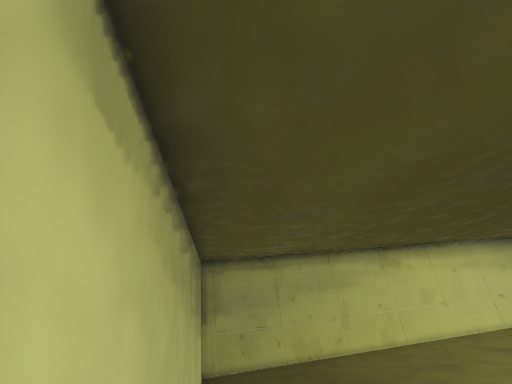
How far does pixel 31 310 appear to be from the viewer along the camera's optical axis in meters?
0.12

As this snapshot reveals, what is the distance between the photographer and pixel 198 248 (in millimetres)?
1170

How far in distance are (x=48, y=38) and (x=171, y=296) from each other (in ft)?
1.53

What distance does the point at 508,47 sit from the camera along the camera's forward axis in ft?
0.97

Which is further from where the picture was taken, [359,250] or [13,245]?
[359,250]

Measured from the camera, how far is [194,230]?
880 mm

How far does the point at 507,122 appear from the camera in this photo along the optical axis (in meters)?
0.44

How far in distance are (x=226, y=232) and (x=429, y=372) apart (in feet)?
3.53

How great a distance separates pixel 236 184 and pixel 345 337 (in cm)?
143.9

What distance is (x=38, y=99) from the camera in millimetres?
125

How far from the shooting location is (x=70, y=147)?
0.15 meters

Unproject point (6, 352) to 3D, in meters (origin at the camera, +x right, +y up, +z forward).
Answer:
(-0.106, -0.068, 0.101)

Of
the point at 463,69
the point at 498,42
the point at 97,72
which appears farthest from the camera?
the point at 463,69

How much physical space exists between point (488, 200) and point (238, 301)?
1319 mm

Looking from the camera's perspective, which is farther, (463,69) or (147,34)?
(463,69)

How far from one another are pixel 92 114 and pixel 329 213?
2.597ft

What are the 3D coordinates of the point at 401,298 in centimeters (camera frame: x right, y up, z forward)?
(100.4, -73.5, 164.2)

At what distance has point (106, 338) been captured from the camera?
0.636 ft

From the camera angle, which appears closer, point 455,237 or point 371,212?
point 371,212

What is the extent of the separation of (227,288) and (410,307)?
1254 mm

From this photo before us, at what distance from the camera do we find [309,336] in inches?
57.40

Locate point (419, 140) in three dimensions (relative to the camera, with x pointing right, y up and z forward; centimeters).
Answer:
(32.3, 10.2, 47.0)

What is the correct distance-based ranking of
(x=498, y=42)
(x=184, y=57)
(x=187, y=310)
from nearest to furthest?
(x=184, y=57)
(x=498, y=42)
(x=187, y=310)
